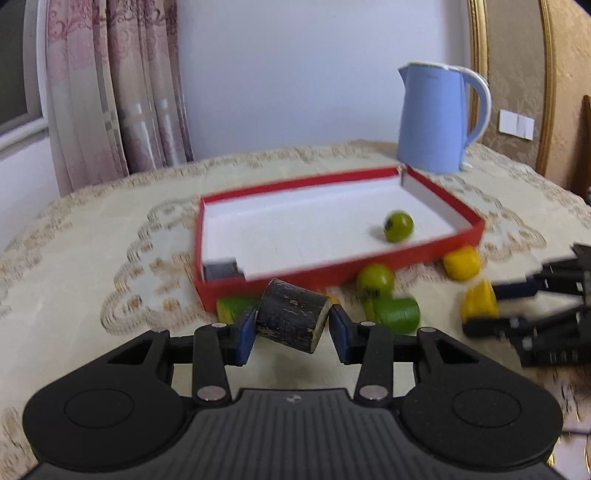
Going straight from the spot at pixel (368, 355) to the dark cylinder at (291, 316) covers 58 mm.
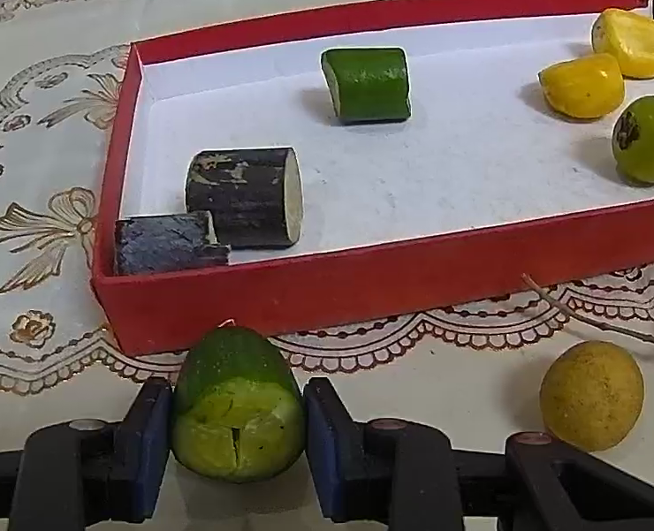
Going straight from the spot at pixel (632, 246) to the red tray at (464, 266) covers 63 mm.
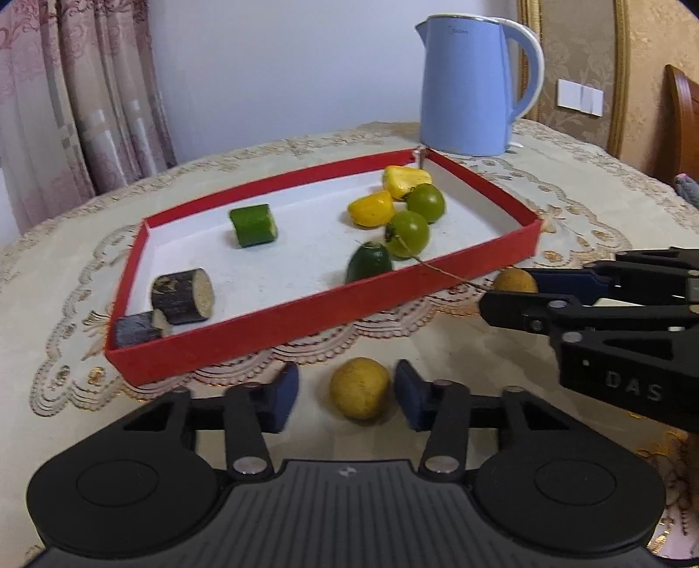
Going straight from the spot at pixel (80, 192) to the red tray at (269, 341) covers 851 mm.
